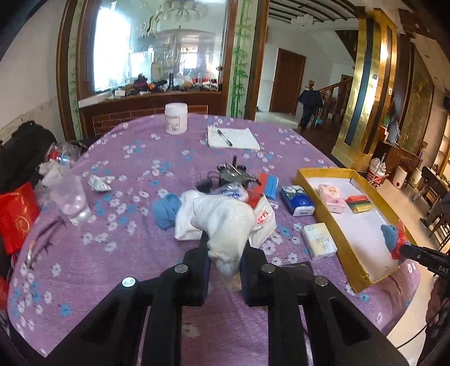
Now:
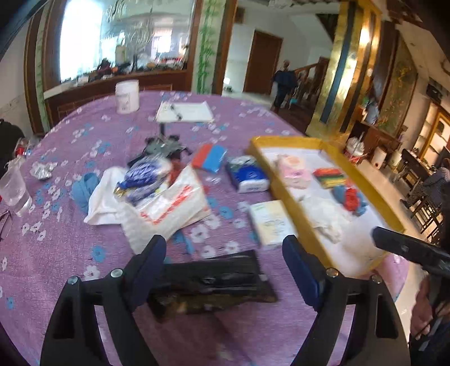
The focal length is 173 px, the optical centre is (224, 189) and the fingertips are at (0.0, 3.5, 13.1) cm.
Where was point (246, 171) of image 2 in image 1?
[299, 198]
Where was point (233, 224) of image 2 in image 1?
[291, 241]
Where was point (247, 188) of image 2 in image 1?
[300, 212]
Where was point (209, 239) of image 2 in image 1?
[276, 252]
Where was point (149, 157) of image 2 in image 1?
[229, 185]
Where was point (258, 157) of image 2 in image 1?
[305, 187]
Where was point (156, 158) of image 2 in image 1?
[237, 187]
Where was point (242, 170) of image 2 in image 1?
[296, 198]
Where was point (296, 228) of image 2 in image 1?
[336, 244]
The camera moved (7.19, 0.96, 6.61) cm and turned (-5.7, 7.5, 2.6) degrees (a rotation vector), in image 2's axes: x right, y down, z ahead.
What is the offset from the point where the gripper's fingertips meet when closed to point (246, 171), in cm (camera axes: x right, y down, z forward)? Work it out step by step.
Match in image 1: (299, 198)
Lens distortion: too large to triangulate
Depth by eye ~ 28.4 cm
Right of the camera ~ 3.7 cm
Down from the camera ~ -3.1 cm
Offset = (right, down, depth) - fingertips = (3.7, -3.1, 28.4) - (0.0, 3.5, 13.1) = (3.7, -6.6, 15.3) cm
Between the fingers? no
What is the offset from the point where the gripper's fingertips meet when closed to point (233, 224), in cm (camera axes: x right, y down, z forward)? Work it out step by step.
Match in image 1: (291, 241)
Lens distortion: too large to triangulate
Depth by eye ~ 23.1 cm
Right of the camera = (x - centre x) * depth / focal length = (233 - 224) * 23.1 / 173 = 1.2 cm
Down from the camera = (y - centre y) * depth / focal length = (224 - 189) * 23.1 / 173 = 4.7 cm
Offset = (right, down, depth) - fingertips = (1.2, 4.7, 23.1) - (0.0, 3.5, 13.1) = (1.2, 1.2, 10.0) cm
Between the fingers? no
